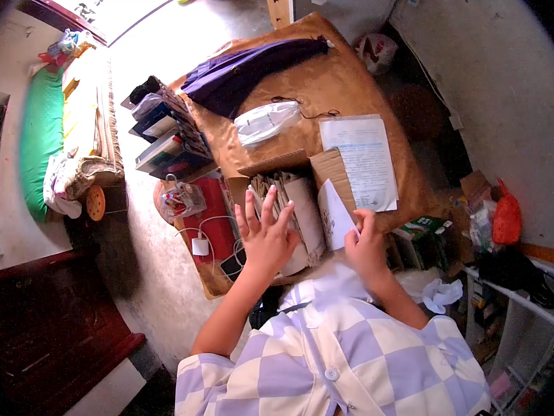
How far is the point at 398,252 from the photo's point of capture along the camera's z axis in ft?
3.635

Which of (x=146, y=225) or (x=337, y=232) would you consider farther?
(x=146, y=225)

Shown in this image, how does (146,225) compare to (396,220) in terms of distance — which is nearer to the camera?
(396,220)

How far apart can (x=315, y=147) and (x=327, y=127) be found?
0.075m

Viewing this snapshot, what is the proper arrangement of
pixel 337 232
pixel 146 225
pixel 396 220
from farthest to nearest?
pixel 146 225 > pixel 396 220 > pixel 337 232

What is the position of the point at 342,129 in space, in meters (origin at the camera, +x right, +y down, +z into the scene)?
(0.205, -0.246, 0.616)

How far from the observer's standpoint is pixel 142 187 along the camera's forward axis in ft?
4.936

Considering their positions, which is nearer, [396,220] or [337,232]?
[337,232]

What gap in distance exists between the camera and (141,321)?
1.670 m

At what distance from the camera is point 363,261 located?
322 millimetres

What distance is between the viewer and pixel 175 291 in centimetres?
157.2

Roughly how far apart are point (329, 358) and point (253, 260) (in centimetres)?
21.0

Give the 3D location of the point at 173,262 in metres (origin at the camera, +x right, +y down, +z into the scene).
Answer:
(-0.828, 0.439, 1.539)

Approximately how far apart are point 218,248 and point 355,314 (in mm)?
510

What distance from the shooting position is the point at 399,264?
111.1 centimetres

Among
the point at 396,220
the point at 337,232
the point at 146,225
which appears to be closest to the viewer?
the point at 337,232

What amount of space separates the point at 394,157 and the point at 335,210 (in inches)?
14.89

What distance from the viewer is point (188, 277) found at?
155.6 centimetres

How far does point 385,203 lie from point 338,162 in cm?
31.2

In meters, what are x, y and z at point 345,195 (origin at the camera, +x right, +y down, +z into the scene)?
(0.130, -0.024, 0.389)

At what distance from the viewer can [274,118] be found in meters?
0.556

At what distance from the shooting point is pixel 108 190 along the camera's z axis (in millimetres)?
1395

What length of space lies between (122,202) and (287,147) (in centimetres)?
165.7
